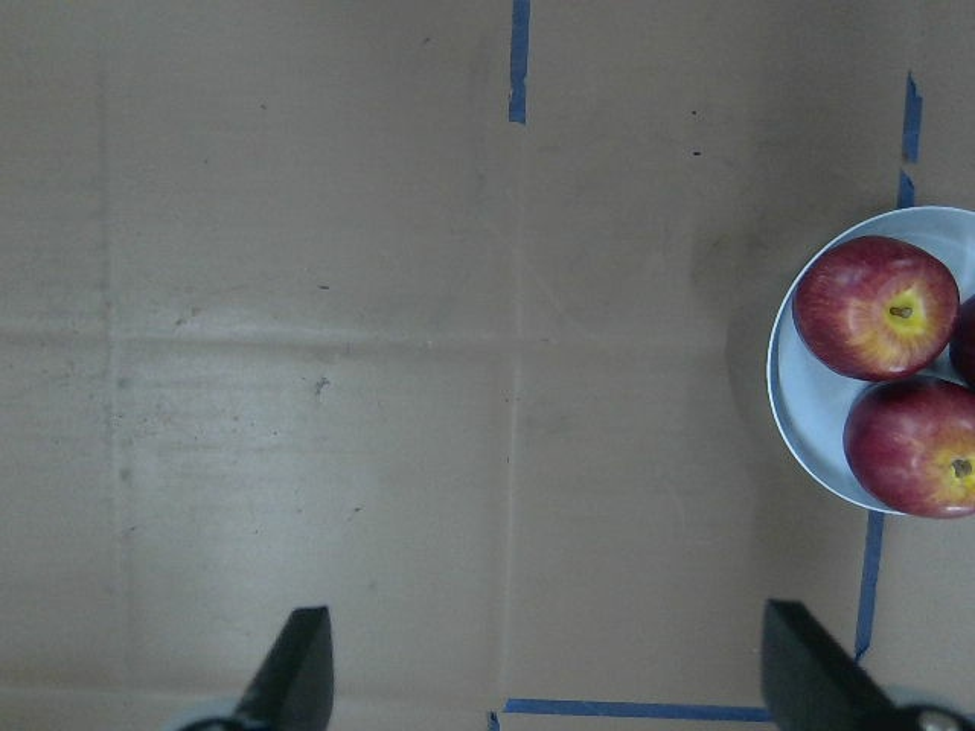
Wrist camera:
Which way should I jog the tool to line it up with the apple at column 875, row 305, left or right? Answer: right
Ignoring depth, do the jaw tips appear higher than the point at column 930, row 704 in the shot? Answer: yes
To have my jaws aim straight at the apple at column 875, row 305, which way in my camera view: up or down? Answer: up
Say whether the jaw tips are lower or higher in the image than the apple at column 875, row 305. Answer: lower
